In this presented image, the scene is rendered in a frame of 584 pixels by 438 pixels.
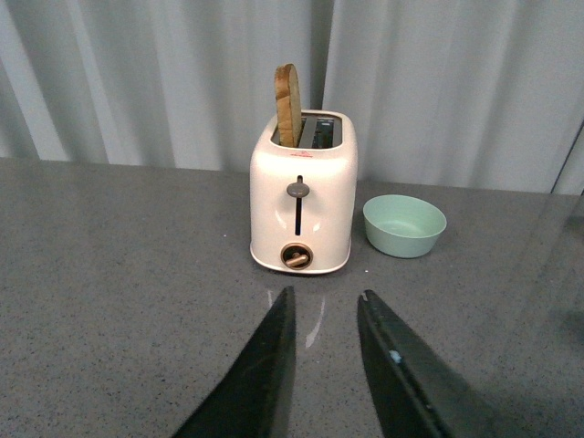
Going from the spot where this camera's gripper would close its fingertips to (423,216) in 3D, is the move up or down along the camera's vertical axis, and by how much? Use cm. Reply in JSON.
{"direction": "up", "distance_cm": 3.3}

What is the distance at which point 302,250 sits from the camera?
435 mm

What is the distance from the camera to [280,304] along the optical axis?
89 mm

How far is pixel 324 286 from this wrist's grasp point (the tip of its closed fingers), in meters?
0.369

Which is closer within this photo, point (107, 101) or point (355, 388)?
point (355, 388)

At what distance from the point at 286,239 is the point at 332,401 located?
182 mm

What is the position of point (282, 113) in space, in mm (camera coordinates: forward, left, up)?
(433, 11, 132)

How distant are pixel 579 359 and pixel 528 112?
17.67 inches

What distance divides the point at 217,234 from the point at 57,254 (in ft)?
0.737

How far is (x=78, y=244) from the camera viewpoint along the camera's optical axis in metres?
0.532

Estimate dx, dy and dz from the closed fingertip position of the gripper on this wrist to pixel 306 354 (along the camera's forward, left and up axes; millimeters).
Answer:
(271, -6, -112)

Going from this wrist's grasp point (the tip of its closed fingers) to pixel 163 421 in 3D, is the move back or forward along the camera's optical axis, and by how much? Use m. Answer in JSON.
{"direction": "forward", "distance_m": 0.208}

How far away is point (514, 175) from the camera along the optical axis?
71.0cm

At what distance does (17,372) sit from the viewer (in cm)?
34.8

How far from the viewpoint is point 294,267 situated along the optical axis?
446 mm

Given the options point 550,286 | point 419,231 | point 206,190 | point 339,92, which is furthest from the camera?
point 206,190

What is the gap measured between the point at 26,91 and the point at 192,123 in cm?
32.3

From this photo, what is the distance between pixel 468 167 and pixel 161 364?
644mm

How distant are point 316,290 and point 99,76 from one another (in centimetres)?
55.2

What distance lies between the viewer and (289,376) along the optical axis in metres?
0.082

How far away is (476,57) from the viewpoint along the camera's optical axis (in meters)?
0.606

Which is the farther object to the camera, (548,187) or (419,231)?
(548,187)

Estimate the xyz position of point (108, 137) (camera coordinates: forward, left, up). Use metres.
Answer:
(0.740, 0.375, 0.177)

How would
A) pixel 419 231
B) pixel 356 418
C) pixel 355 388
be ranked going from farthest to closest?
pixel 419 231
pixel 355 388
pixel 356 418

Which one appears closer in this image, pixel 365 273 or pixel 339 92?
pixel 365 273

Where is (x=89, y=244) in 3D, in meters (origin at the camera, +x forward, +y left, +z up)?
(0.533, 0.297, -0.029)

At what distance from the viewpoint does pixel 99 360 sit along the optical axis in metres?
0.360
